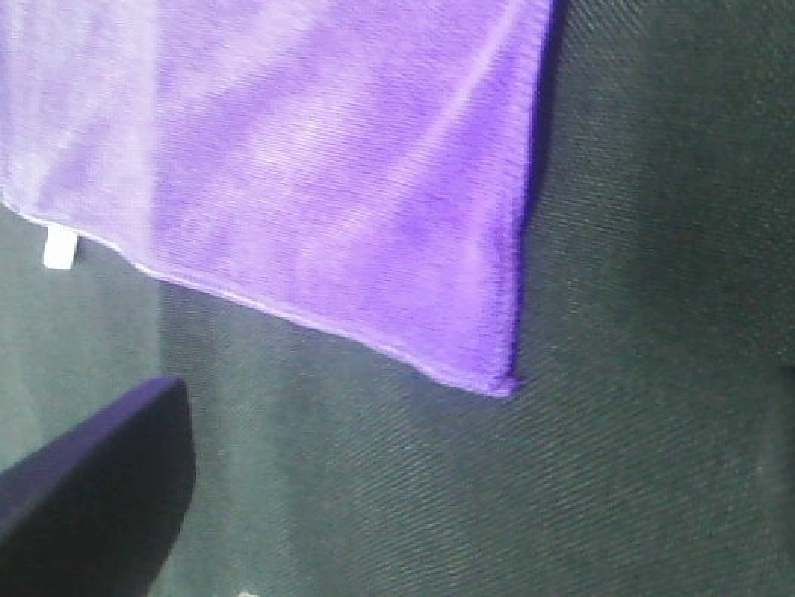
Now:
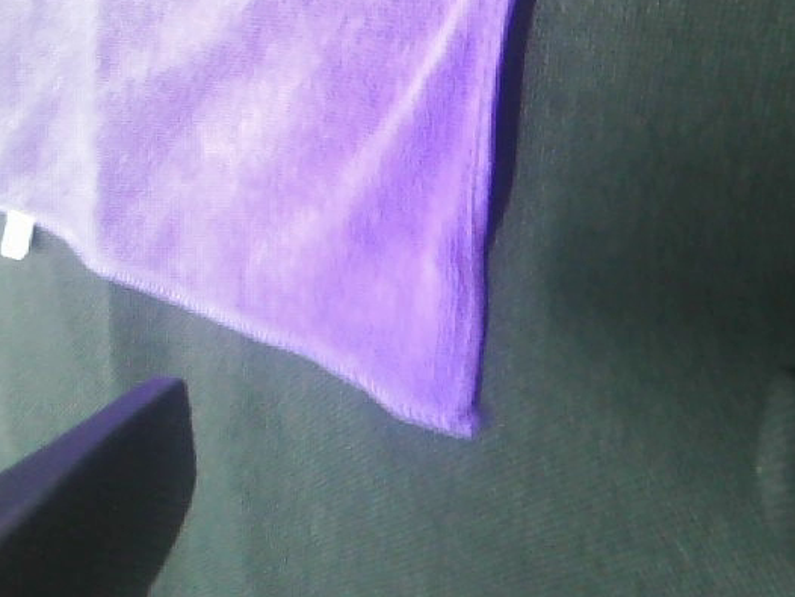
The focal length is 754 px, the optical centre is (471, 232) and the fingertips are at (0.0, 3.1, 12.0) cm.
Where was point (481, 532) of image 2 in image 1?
[516, 484]
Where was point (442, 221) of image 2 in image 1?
[484, 210]
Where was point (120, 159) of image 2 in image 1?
[177, 171]
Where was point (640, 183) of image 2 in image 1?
[659, 171]
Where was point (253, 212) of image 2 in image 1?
[305, 212]
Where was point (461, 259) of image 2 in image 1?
[502, 242]
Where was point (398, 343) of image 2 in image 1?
[442, 319]
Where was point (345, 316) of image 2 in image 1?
[392, 299]
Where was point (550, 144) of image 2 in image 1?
[580, 141]
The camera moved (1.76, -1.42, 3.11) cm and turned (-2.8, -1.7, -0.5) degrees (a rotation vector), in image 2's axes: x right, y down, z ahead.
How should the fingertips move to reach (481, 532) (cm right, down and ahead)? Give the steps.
Same point in image 1: (516, 484)
Lens distortion: small
Corrected for the turn = (516, 484) rotated by (2.8, 1.7, 0.5) degrees = (536, 445)
Disparity in y = 445 - 532 = -87 px
Pixels from centre = 445 - 232 = 213 px
Depth = (focal length × move down - pixels from centre × move ahead) / disparity = (754 × (-1.42) - 213 × 3.11) / (-87) = (-1070.68 - 662.43) / (-87) = -1733.11 / (-87) = 19.9 cm
Right of the camera = (x - centre x) × depth / focal length = (481 - 471) × 19.9 / 754 = 0.3 cm
Down from the camera = (y - centre y) × depth / focal length = (532 - 232) × 19.9 / 754 = 7.9 cm
Offset = (right, down, depth) - fingertips = (0.3, 7.9, 19.9) - (0.0, 3.1, 12.0) = (0.3, 4.8, 7.9) cm
Between the fingers? no
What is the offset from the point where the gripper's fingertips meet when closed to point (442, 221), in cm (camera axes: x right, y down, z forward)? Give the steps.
Same point in image 1: (484, 210)
Lens distortion: small
Corrected for the turn = (484, 210) rotated by (2.8, 1.7, 0.5) degrees = (507, 173)
Disparity in x = 507 - 442 = 65 px
Pixels from centre = 507 - 471 = 36 px
Depth = (focal length × move right - pixels from centre × move ahead) / disparity = (754 × 1.76 - 36 × 3.11) / 65 = (1327.04 - 111.96) / 65 = 1215.08 / 65 = 18.7 cm
Right of the camera = (x - centre x) × depth / focal length = (442 - 471) × 18.7 / 754 = -0.7 cm
Down from the camera = (y - centre y) × depth / focal length = (221 - 232) × 18.7 / 754 = -0.3 cm
Offset = (right, down, depth) - fingertips = (-0.7, -0.3, 18.7) - (0.0, 3.1, 12.0) = (-0.7, -3.4, 6.7) cm
Between the fingers? no
